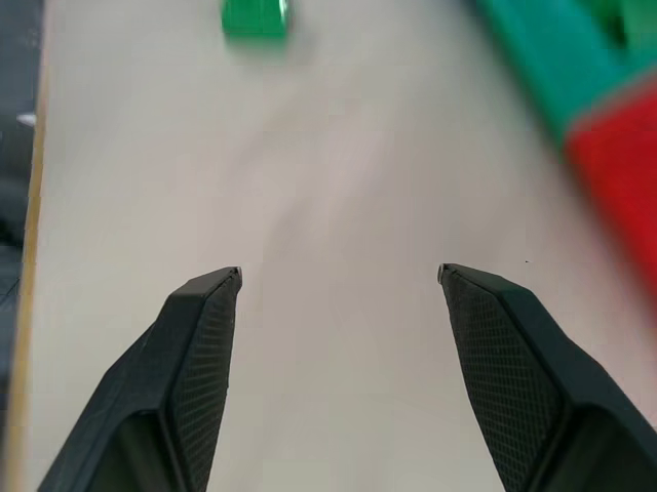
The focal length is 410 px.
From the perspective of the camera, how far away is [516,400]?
0.218ft

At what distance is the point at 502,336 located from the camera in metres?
0.07

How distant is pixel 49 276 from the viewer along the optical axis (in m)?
0.16

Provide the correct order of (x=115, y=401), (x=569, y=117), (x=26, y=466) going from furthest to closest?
(x=569, y=117) → (x=26, y=466) → (x=115, y=401)

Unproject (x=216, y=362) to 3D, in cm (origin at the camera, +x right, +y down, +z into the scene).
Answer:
(-2.0, 2.2, 7.7)

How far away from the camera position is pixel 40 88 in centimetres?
19.4

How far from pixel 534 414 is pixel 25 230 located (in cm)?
18.5

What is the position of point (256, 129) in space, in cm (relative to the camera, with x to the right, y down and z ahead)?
(-3.1, -5.4, 18.9)

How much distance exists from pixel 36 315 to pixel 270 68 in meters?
0.15

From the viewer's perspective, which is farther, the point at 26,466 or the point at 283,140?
the point at 283,140

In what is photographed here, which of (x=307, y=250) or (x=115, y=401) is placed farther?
(x=307, y=250)

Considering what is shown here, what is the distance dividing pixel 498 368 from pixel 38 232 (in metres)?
0.18

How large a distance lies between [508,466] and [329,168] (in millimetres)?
137

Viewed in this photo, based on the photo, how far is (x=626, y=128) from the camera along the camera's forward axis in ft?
0.46

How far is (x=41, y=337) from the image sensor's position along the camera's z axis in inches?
5.83

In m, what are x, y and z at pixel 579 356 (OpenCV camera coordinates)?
(0.039, 0.017, 0.062)

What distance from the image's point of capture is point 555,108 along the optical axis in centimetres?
16.2

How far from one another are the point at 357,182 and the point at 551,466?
0.13 m

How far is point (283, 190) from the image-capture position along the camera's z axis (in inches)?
6.96

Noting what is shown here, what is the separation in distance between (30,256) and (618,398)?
184 millimetres

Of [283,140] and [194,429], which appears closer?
[194,429]

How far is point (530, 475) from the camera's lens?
0.06m

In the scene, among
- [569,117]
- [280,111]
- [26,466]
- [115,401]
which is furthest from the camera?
[280,111]
